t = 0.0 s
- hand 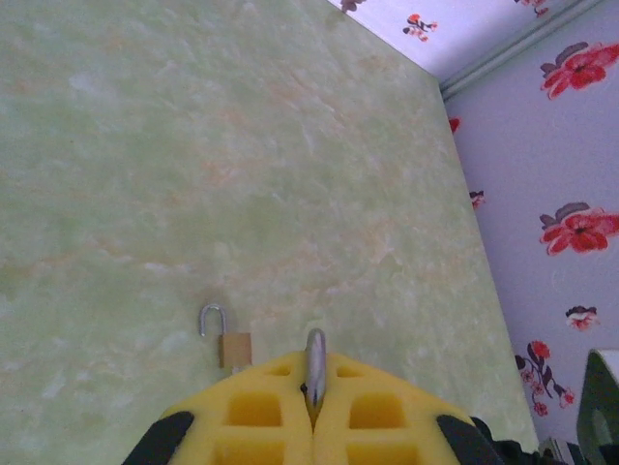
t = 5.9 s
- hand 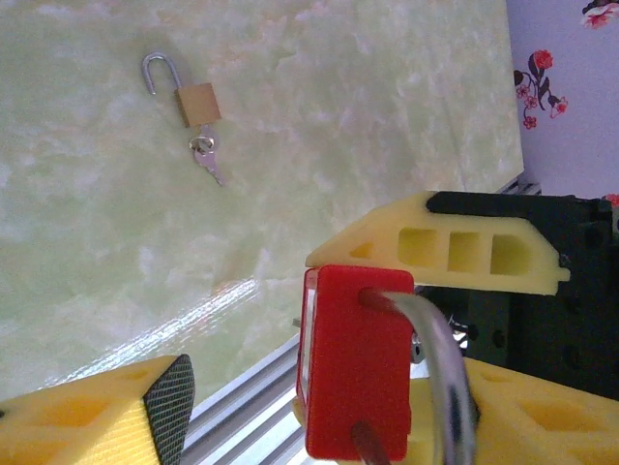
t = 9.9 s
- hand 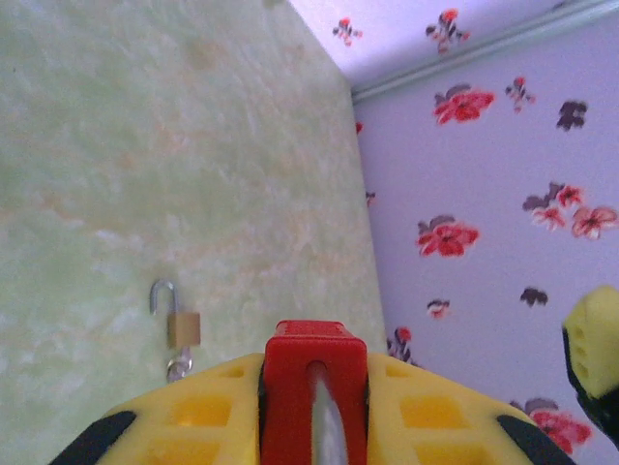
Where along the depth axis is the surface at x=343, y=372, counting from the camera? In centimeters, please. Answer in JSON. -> {"answer_cm": 7.5}
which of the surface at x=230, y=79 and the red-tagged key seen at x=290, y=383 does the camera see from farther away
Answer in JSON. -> {"answer": "surface at x=230, y=79"}
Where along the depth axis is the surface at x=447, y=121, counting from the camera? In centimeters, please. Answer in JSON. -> {"answer_cm": 78.5}
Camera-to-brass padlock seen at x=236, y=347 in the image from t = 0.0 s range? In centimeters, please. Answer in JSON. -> {"answer_cm": 28.8}
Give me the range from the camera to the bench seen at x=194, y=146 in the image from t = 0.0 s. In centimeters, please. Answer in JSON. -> {"answer_cm": 33.4}
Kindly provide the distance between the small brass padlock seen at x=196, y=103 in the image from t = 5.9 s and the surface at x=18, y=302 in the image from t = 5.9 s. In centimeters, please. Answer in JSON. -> {"answer_cm": 15.3}
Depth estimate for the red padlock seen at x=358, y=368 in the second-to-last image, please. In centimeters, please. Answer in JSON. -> {"answer_cm": 7.6}
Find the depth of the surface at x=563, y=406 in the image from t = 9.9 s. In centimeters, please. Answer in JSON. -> {"answer_cm": 62.4}
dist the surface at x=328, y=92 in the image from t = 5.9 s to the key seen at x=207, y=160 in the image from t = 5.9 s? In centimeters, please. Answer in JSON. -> {"answer_cm": 13.1}
